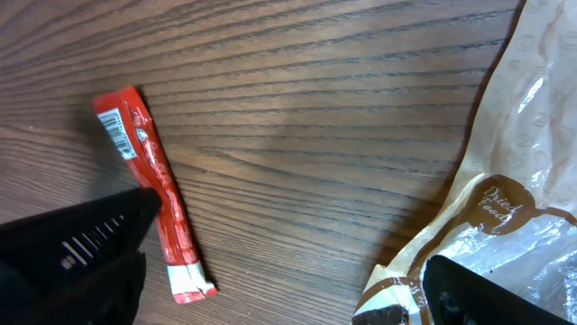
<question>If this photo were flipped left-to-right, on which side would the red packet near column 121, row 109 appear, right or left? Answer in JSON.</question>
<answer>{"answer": "right"}</answer>
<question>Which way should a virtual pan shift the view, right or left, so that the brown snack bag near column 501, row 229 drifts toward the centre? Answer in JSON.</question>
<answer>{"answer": "right"}</answer>
